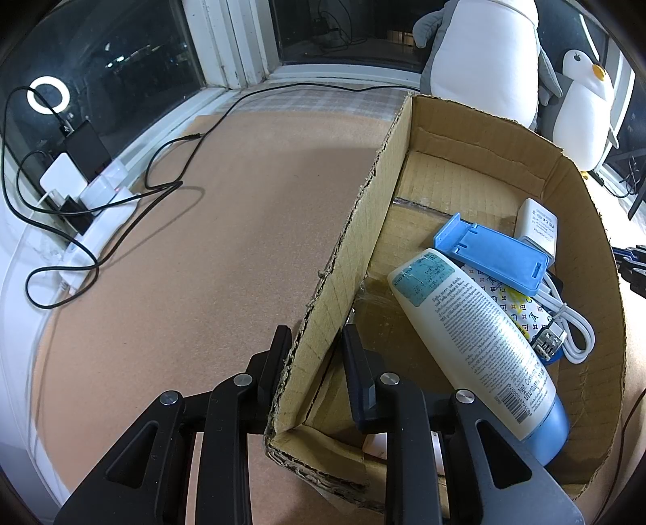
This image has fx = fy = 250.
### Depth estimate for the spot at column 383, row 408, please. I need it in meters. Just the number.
0.067

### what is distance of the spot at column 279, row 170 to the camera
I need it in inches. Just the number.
8.5

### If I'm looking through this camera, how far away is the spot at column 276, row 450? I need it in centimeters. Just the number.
5.7

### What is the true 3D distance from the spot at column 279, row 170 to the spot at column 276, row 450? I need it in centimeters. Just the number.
21.6

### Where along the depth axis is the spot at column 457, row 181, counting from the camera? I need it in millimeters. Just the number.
184

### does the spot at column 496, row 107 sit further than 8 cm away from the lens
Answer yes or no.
Yes

